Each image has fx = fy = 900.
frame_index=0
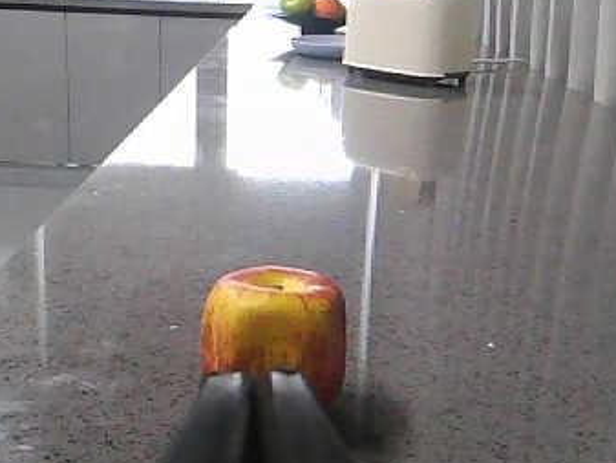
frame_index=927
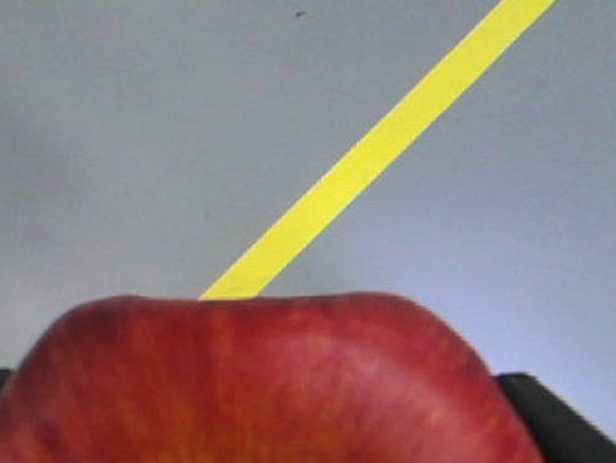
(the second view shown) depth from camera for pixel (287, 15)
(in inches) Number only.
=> 51.7
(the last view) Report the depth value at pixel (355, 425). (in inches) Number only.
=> 3.7
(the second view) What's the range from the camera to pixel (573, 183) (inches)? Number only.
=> 45.0
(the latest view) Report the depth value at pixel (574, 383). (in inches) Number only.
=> 41.5
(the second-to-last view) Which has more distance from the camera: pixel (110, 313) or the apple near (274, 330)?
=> pixel (110, 313)
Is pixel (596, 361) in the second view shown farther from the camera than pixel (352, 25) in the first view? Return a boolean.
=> false
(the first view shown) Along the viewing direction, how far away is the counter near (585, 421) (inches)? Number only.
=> 16.9
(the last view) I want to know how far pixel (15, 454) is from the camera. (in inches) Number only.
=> 3.6
